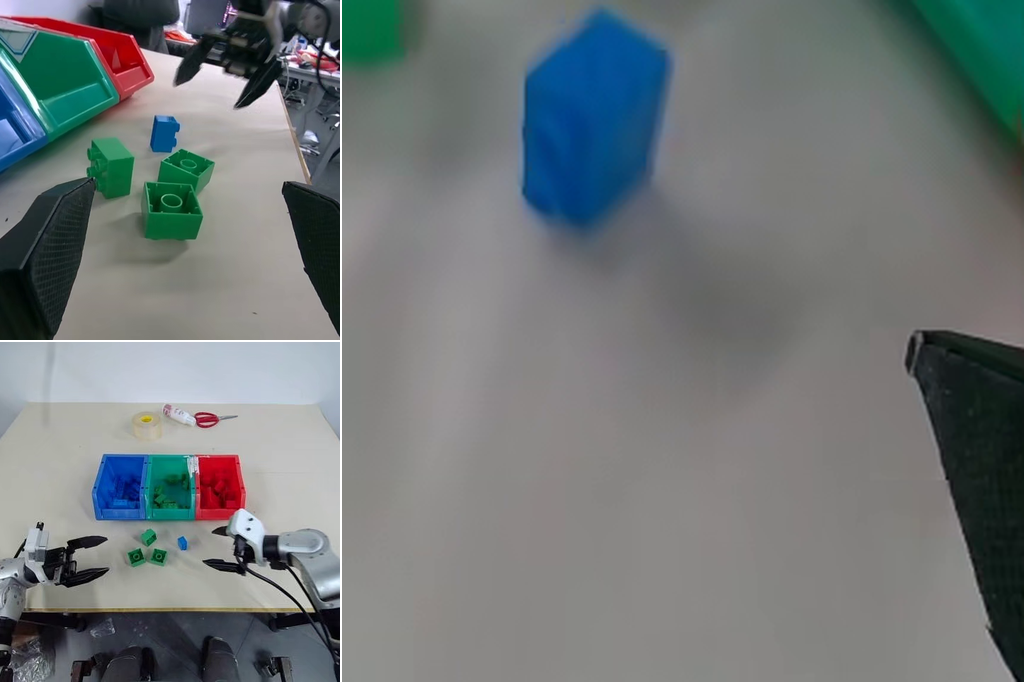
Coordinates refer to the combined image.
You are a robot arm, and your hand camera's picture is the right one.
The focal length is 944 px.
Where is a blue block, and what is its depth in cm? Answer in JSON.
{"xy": [597, 117], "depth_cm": 15.0}
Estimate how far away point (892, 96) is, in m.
0.196
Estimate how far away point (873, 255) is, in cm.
17.8
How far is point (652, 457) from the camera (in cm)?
16.0
